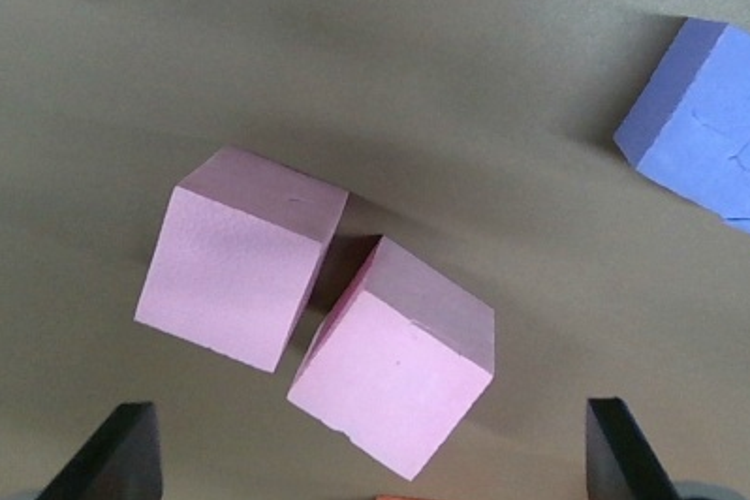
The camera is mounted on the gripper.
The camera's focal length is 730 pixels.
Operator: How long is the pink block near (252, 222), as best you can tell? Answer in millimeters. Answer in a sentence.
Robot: I'd put the pink block near (252, 222) at 83 mm.
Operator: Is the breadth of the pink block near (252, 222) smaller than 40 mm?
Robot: no
